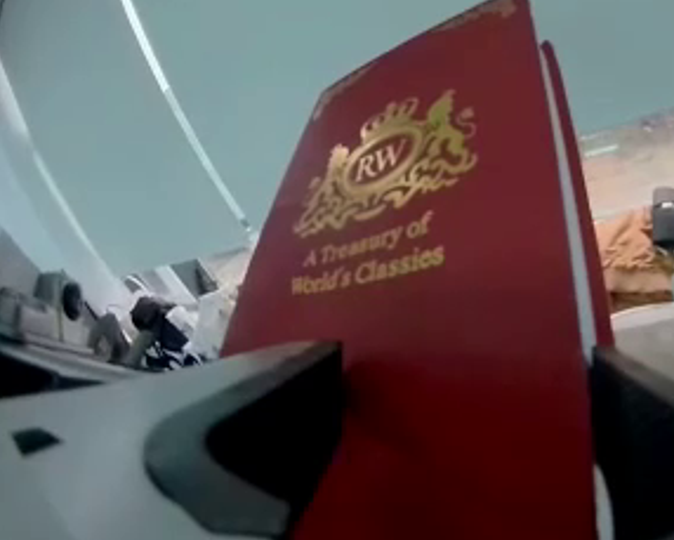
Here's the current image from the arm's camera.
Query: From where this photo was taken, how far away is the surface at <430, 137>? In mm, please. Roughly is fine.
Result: 133mm
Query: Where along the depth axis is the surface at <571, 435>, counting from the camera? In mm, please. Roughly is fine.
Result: 83mm
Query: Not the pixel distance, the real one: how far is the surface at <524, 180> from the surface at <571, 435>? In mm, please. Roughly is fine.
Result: 80mm
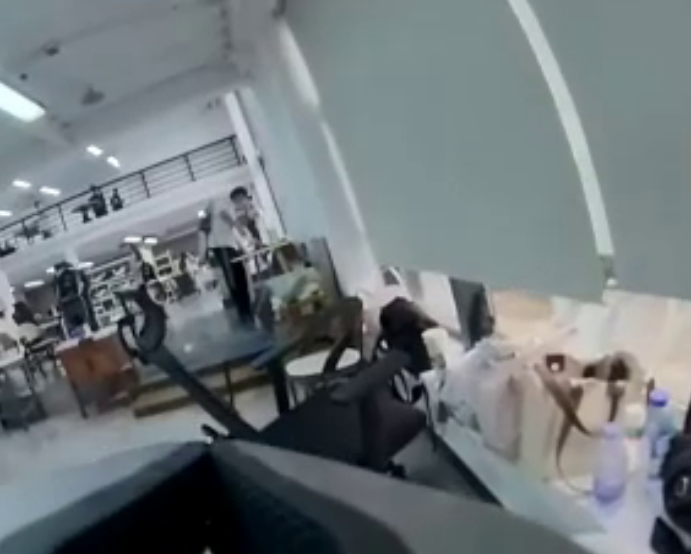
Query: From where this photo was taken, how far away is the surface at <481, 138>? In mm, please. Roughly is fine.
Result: 1058mm
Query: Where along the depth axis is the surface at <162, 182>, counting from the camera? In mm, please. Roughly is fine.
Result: 3604mm
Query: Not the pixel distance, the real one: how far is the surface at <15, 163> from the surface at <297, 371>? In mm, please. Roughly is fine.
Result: 3018mm
